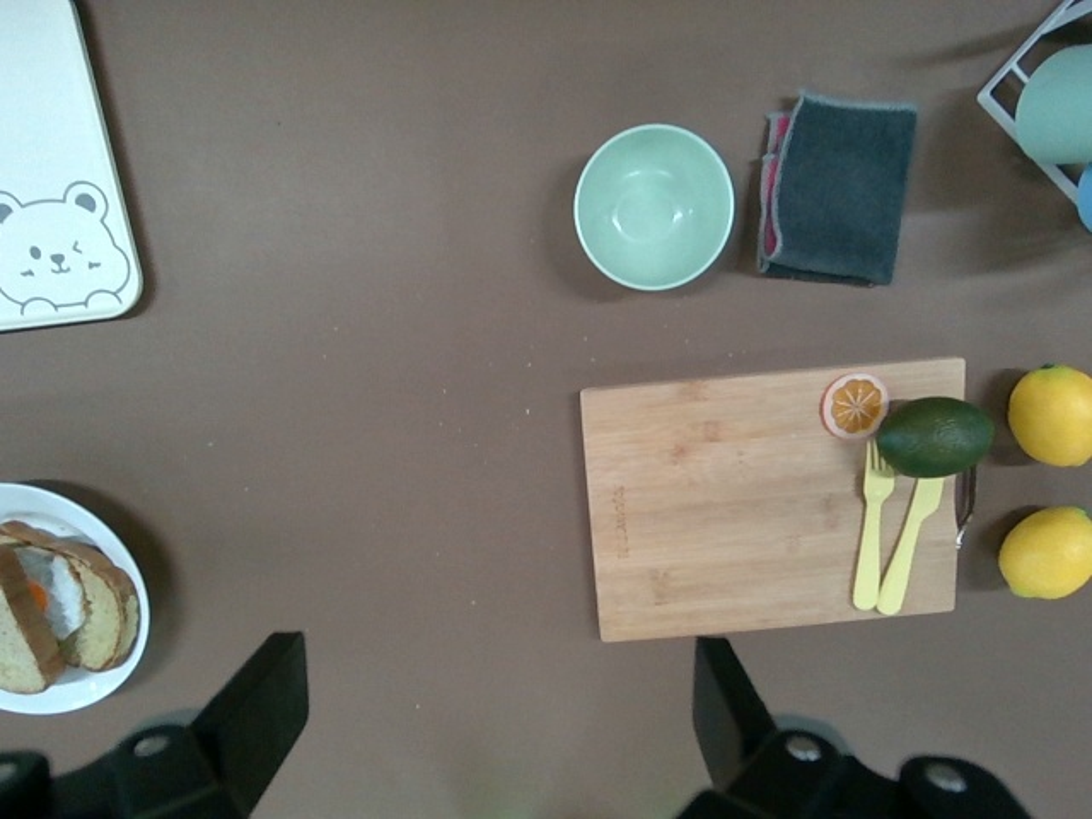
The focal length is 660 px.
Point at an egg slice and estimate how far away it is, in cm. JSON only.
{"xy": [55, 584], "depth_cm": 57.6}
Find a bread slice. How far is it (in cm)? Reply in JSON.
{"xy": [31, 664], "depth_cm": 56.2}
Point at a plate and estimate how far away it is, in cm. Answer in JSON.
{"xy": [46, 511], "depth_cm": 58.1}
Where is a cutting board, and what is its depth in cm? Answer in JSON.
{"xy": [726, 504], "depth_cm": 58.2}
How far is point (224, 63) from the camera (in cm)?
52.3
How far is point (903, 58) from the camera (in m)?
0.519
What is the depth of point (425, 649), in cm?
62.9
